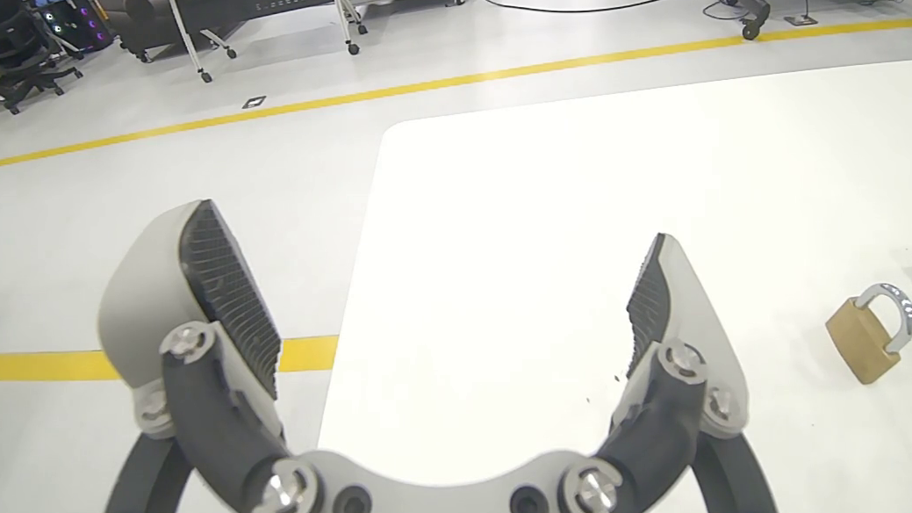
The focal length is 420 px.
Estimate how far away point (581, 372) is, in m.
0.289
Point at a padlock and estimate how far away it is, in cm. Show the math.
Location: (870, 350)
Endpoints: (853, 298), (899, 359)
Span in the image = √((899 − 853)² + (359 − 298)²) = 76 px
True span ≈ 4.2 cm
Depth = focal length × true span ÷ span in the image = 420 × 4.2 ÷ 76 = 23.2 cm
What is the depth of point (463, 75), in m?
2.187
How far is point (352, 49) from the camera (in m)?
2.627
